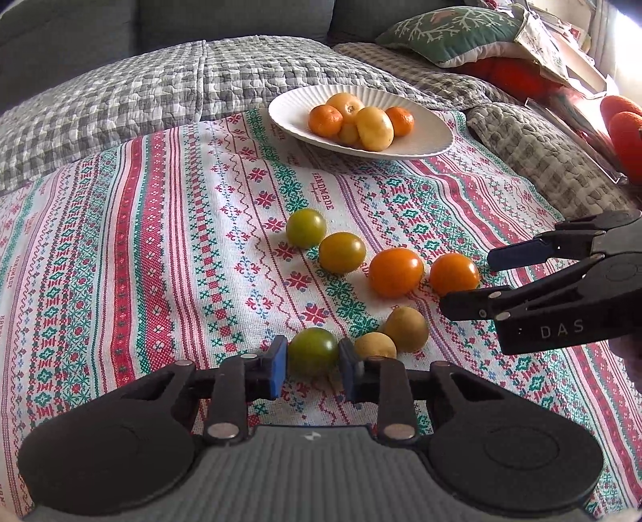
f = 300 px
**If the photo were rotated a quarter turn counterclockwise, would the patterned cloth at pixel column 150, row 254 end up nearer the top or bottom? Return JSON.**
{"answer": "bottom"}

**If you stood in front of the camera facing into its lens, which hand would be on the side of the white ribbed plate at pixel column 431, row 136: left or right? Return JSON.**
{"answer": "left"}

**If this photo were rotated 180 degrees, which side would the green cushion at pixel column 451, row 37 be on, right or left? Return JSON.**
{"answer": "left"}

